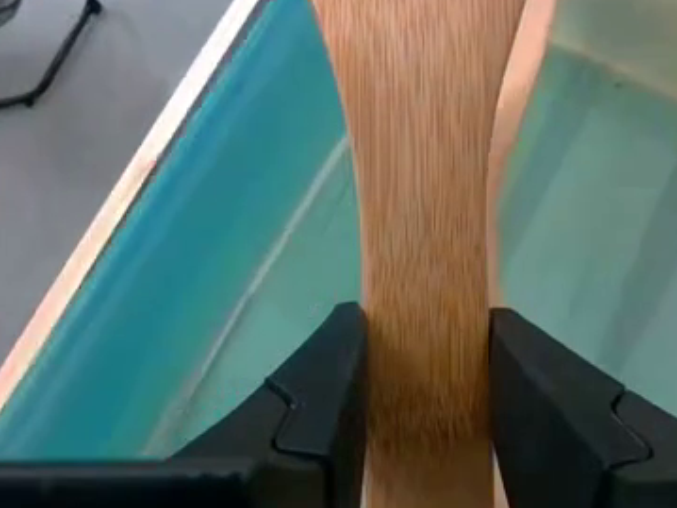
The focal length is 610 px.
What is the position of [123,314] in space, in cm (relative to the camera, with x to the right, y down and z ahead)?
(-6.6, 1.8, 19.1)

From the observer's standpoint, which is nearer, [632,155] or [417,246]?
[417,246]

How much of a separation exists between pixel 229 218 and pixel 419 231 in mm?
124

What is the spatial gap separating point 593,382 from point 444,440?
2.6cm

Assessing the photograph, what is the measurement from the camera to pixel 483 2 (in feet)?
0.29

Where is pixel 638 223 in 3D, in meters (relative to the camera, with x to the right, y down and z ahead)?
(0.090, -0.009, 0.179)

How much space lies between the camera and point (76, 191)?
48.12 inches

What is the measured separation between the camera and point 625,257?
178 mm

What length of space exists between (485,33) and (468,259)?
1.33 inches

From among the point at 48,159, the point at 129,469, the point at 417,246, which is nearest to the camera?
the point at 129,469

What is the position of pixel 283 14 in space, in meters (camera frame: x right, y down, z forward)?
(-0.016, -0.071, 0.181)

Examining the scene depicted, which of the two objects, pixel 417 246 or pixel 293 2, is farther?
pixel 293 2

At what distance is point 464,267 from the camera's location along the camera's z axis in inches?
3.57

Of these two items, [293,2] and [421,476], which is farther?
[293,2]

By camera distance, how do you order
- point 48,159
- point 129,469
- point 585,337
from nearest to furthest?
1. point 129,469
2. point 585,337
3. point 48,159

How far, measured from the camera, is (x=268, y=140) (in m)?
0.20

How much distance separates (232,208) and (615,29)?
13.6 cm

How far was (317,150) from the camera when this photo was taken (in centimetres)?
20.7

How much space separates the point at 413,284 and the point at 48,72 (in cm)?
141.6

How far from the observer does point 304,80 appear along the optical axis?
0.667 ft

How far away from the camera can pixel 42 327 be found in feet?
0.69

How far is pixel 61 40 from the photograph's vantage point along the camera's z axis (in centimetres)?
131.7

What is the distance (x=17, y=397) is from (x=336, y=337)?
0.12m
